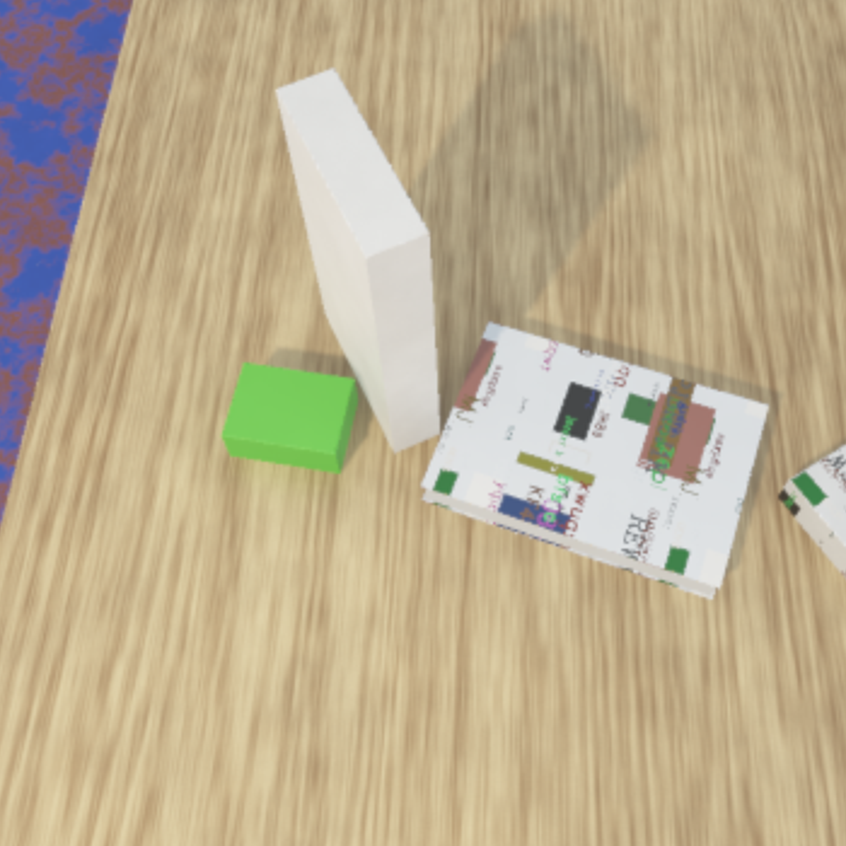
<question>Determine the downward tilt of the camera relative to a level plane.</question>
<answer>63 degrees</answer>
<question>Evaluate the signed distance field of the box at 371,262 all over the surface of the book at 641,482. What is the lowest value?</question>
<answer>0.6 centimeters</answer>
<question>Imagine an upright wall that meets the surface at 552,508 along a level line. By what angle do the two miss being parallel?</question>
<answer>90 degrees</answer>
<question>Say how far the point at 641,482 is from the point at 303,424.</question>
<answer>21.4 centimeters</answer>
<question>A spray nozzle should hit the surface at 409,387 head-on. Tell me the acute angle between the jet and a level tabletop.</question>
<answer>0 degrees</answer>
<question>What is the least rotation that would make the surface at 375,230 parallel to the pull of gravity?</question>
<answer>90 degrees</answer>
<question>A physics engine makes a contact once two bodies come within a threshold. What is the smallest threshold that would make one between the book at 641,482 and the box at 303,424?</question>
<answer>5.7 centimeters</answer>
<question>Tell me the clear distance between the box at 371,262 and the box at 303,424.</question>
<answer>0.6 centimeters</answer>
